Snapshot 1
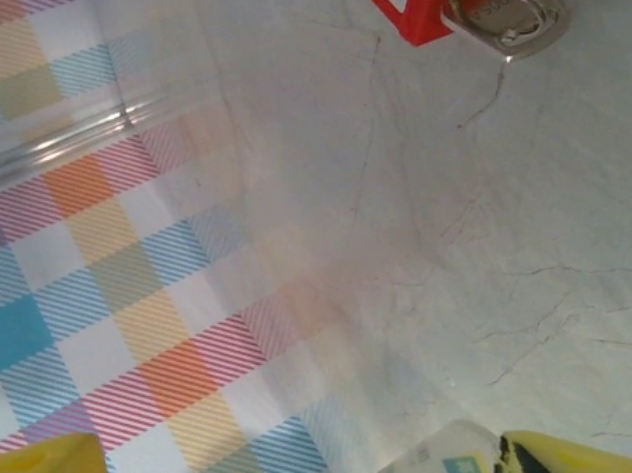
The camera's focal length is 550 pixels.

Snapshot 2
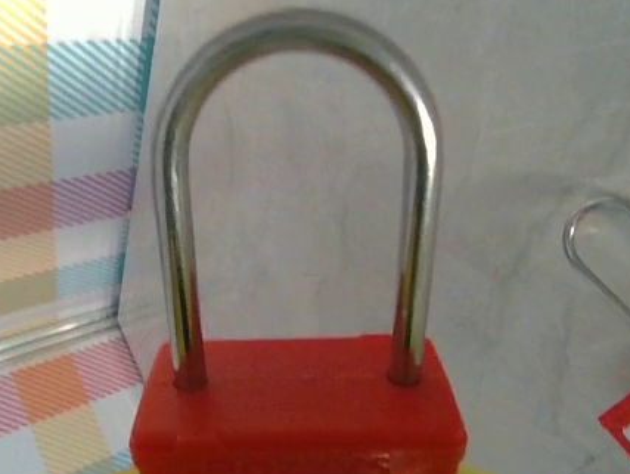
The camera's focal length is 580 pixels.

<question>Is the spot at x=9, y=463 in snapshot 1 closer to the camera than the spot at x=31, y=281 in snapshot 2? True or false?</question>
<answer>true</answer>
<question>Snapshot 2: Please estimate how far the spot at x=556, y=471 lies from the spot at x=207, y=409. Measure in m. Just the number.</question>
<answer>0.233</answer>
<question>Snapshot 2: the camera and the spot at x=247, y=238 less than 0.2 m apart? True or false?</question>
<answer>false</answer>
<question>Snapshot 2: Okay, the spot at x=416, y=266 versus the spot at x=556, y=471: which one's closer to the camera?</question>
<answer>spot at x=416, y=266</answer>
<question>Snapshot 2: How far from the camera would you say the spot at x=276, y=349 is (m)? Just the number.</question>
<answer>0.082</answer>
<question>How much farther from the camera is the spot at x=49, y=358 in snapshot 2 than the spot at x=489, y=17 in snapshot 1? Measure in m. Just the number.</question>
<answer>0.730</answer>
